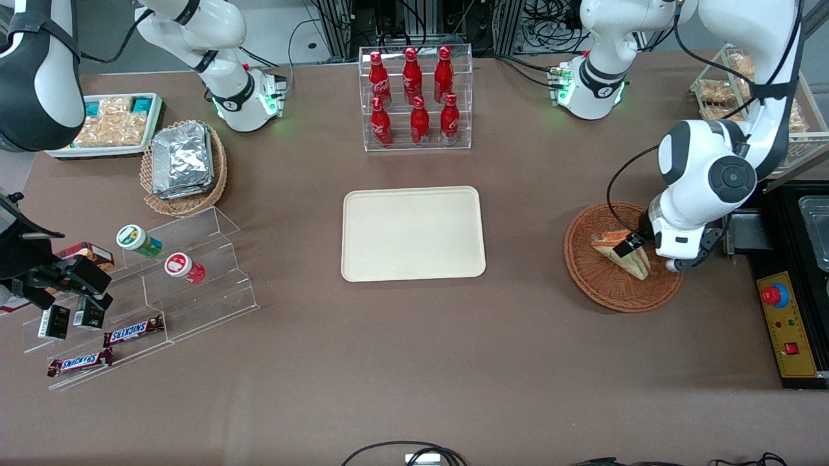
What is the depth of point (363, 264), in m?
1.120
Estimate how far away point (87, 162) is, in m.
1.284
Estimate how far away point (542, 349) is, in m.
1.020
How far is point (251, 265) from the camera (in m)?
1.135
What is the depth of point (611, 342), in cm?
101.8
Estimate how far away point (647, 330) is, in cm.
102.5
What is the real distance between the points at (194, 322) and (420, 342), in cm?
57.2
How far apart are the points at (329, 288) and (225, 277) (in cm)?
28.0
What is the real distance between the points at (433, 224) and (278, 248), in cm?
42.5
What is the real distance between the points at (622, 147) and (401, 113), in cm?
64.9
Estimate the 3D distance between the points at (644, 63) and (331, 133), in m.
0.992
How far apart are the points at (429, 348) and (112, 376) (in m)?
0.775
